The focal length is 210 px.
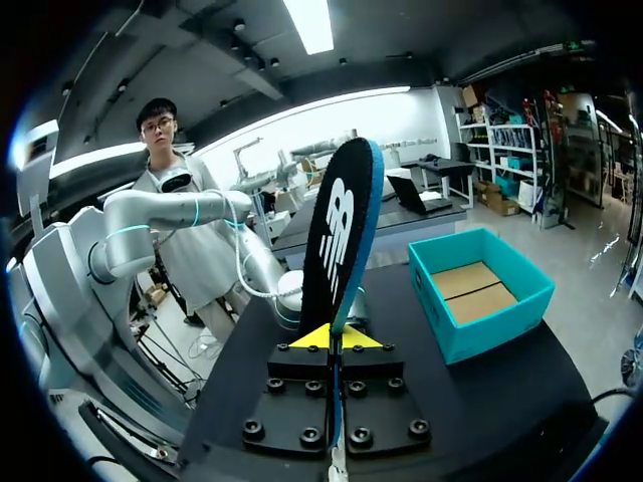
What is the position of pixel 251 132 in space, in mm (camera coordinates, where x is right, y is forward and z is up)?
(-1999, 4112, 2688)

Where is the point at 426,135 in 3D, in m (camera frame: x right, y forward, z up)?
(2.010, 3.986, 2.534)

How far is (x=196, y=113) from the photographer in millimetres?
3457

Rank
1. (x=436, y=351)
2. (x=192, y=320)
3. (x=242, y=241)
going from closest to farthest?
(x=436, y=351), (x=242, y=241), (x=192, y=320)

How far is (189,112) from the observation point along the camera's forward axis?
324.9 cm

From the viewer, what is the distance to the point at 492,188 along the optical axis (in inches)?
107.19

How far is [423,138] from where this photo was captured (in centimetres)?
402.2

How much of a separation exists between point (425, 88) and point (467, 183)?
254.4cm

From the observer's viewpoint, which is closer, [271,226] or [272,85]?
[271,226]

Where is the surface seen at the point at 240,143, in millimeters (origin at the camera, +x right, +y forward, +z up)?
(-2298, 4205, 2475)

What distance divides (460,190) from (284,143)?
150.30 inches

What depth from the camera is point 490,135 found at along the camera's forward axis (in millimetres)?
2597

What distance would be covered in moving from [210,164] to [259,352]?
5450 millimetres

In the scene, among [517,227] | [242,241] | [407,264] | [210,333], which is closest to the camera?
[242,241]

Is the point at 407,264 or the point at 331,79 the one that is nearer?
the point at 407,264

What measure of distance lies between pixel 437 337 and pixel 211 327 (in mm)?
1050

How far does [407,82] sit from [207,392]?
17.889 feet

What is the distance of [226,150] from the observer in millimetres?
4263

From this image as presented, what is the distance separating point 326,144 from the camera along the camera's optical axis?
1427mm

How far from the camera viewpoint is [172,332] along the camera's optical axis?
6.237ft

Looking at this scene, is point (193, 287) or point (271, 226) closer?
point (193, 287)

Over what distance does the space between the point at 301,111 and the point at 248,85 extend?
1439 mm

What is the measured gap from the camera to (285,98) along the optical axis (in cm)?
377.3
